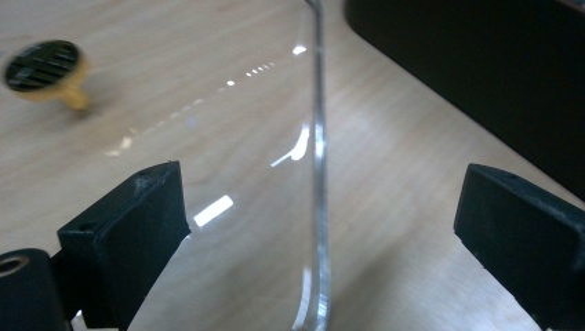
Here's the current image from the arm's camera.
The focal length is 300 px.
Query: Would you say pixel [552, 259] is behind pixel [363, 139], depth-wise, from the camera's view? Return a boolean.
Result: False
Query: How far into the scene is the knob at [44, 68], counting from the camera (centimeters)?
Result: 12.8
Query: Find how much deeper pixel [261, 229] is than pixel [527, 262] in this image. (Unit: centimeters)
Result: 6.3
